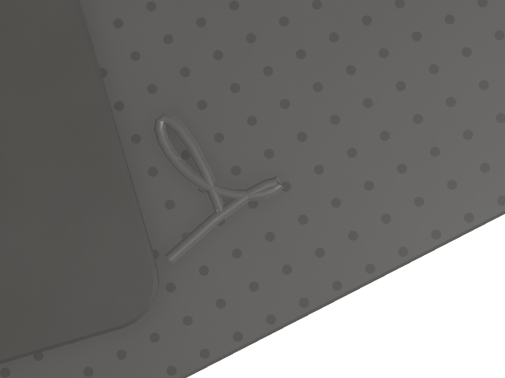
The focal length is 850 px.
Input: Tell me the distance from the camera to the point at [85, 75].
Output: Approximately 44.1 cm.
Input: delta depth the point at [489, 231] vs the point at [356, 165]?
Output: Approximately 82.5 cm.
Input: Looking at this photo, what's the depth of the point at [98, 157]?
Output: Approximately 44.0 cm.
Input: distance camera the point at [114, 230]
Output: Approximately 44.0 cm.
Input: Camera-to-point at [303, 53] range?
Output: Approximately 45.1 cm.
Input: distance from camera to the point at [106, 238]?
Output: Approximately 44.0 cm.
